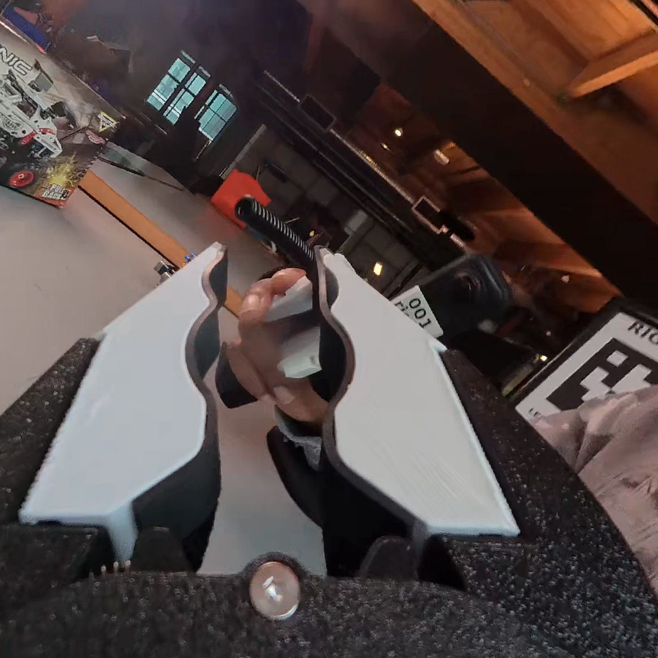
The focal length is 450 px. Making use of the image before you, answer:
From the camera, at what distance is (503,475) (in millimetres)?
75

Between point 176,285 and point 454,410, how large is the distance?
6.9 centimetres

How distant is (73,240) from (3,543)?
506 mm

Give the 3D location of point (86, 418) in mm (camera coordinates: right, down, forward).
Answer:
(-42, 15, 74)

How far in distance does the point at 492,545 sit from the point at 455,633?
0.051ft

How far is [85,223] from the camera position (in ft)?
1.816

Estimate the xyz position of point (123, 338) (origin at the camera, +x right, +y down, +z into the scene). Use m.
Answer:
(-0.044, 0.002, 0.091)

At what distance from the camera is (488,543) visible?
0.066 m

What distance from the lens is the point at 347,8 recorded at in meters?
3.888

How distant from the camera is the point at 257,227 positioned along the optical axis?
15.7cm

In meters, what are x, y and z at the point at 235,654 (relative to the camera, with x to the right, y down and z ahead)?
(-0.010, 0.033, 0.048)

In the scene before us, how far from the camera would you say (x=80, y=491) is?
0.209 feet

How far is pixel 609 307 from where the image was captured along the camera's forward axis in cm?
85.4

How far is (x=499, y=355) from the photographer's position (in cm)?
128.7

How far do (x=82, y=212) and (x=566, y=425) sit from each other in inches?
24.69

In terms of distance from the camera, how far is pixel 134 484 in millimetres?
65
